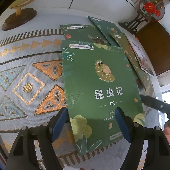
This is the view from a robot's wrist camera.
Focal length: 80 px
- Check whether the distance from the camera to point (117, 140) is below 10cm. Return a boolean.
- False
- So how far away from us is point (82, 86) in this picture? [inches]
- Approx. 5.2in.
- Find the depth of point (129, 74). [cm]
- Approx. 17.6cm.
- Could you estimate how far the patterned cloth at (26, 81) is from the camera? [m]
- Approx. 0.109m.
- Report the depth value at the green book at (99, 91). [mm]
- Approx. 139mm.
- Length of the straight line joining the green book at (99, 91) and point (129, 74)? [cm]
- Approx. 10.0cm.
